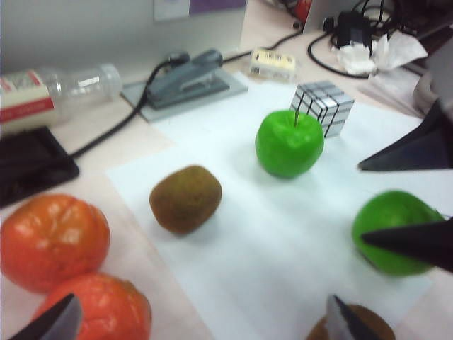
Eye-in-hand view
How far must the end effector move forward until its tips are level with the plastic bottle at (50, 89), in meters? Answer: Approx. 0.294 meters.
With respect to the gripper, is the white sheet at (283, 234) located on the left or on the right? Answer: Right.
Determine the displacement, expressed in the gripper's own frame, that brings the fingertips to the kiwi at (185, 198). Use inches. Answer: Left by 1.4 inches; down by 3.2 inches; forward by 6.9 inches.
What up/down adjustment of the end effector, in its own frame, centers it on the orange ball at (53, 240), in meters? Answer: Down by 0.069 meters.
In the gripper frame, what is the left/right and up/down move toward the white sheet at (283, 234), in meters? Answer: Right by 0.060 meters; down by 0.141 meters.
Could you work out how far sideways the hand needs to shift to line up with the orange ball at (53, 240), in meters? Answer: Left by 0.114 meters.
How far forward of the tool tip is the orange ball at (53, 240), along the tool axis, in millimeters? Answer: Approx. 104 millimeters.
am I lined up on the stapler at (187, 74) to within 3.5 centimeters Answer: No.
